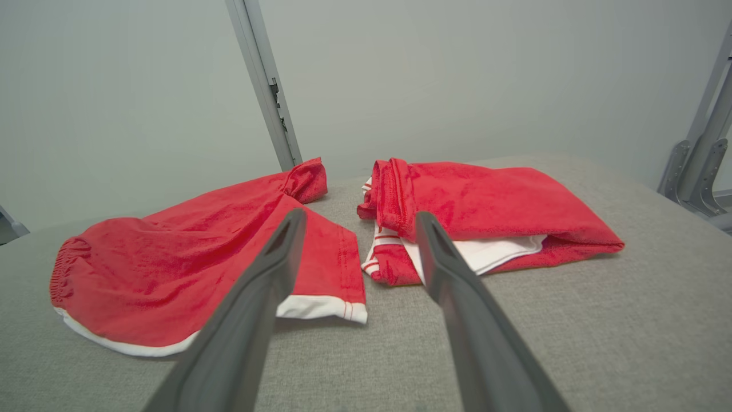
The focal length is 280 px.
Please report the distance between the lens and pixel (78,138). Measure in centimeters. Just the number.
73.8
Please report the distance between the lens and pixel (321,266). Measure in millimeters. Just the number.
246
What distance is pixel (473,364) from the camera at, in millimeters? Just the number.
60
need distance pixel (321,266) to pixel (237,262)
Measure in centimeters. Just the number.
8.9
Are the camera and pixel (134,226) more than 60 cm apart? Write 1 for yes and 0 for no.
0
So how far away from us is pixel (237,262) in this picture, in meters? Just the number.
0.271
